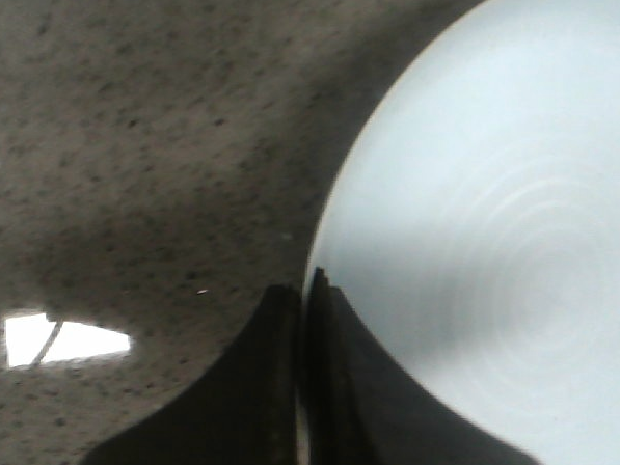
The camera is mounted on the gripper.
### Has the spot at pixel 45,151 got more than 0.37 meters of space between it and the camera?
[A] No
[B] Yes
A

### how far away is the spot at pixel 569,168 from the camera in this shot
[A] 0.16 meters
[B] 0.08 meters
A

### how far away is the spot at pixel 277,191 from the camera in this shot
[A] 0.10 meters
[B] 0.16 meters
B

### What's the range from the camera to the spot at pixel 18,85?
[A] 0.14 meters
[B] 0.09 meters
A

